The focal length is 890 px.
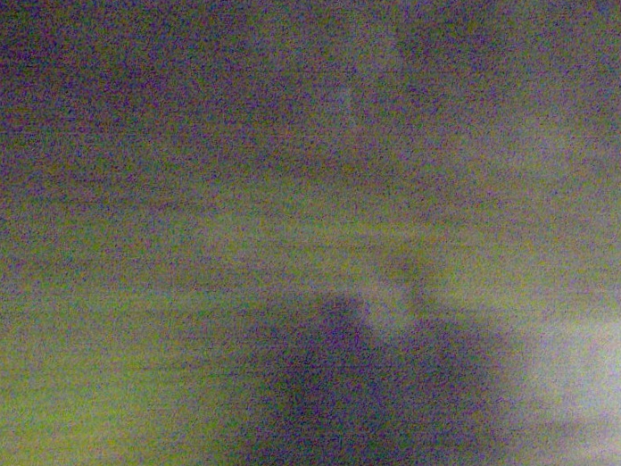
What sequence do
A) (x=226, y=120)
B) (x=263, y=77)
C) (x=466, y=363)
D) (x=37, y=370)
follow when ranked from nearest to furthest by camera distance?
(x=466, y=363) < (x=37, y=370) < (x=226, y=120) < (x=263, y=77)

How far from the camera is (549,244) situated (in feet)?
20.9

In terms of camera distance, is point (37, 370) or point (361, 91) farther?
point (361, 91)

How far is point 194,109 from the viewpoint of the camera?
5979 mm

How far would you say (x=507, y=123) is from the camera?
23.8ft

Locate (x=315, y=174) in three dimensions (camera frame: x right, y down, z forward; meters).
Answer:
(0.05, -0.36, 5.89)

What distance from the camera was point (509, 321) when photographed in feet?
10.4

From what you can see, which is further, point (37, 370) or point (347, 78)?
point (347, 78)

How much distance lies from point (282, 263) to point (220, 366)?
73cm

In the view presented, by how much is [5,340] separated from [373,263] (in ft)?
6.79

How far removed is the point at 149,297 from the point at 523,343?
2.22 meters

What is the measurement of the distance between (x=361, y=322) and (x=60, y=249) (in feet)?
5.58

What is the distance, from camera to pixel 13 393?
3893 millimetres

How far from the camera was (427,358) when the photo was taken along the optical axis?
3.57m

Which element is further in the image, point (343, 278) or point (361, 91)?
point (361, 91)

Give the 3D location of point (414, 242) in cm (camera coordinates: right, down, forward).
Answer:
(68, 6, 579)

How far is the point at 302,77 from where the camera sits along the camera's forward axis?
6370 millimetres

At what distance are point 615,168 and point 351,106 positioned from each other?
2.60 m

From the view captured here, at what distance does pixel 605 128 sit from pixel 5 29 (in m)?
5.15

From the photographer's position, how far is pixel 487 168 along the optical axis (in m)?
6.91

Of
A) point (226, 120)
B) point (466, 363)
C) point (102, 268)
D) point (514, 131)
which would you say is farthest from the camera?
point (514, 131)

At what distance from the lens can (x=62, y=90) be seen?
221 inches

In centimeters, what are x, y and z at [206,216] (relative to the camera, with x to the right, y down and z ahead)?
(-57, -9, 524)
